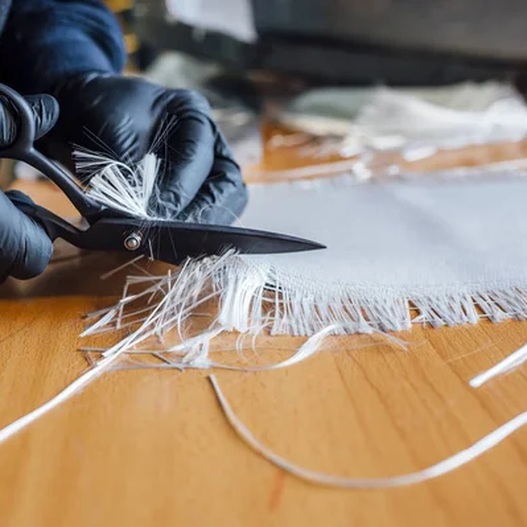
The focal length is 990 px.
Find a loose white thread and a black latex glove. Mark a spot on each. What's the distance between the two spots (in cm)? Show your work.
Loose white thread: pixel (515, 358), depth ≈ 50.8 cm
Black latex glove: pixel (136, 135), depth ≈ 61.8 cm
Offset in the image plane ≈ 23.7 cm
Depth offset = 61.8 − 50.8 = 11.0 cm
Total distance = √(offset in the image plane² + depth offset²) = √(23.7² + 11.0²) = 26.1 cm
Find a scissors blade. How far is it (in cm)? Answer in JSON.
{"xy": [184, 239], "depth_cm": 55.2}
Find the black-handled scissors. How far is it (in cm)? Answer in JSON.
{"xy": [122, 222], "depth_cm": 55.1}
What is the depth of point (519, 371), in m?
0.50
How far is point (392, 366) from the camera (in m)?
0.51
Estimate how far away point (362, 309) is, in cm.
55.1
